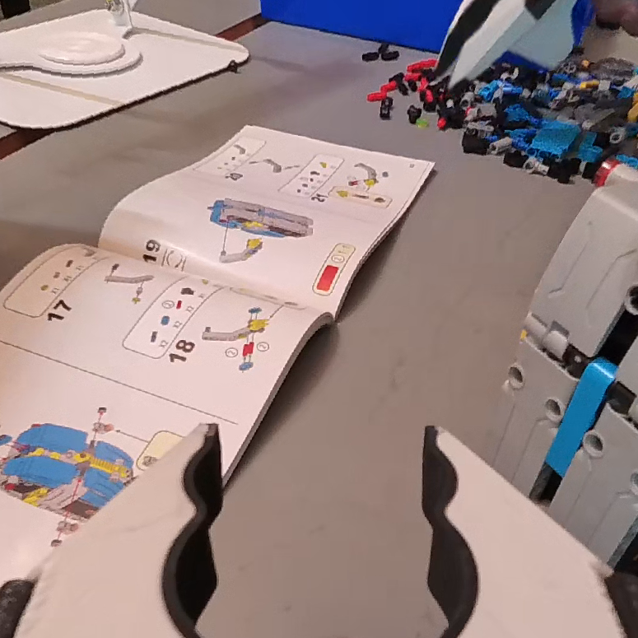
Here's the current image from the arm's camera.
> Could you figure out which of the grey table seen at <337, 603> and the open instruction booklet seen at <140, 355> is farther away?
open instruction booklet
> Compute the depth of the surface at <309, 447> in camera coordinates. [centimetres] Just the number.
25.0
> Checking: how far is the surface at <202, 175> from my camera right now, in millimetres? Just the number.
417
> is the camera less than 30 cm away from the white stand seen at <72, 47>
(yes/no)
no
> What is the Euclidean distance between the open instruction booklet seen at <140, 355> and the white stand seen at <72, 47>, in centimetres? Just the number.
38.1
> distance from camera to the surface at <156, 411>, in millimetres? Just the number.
250
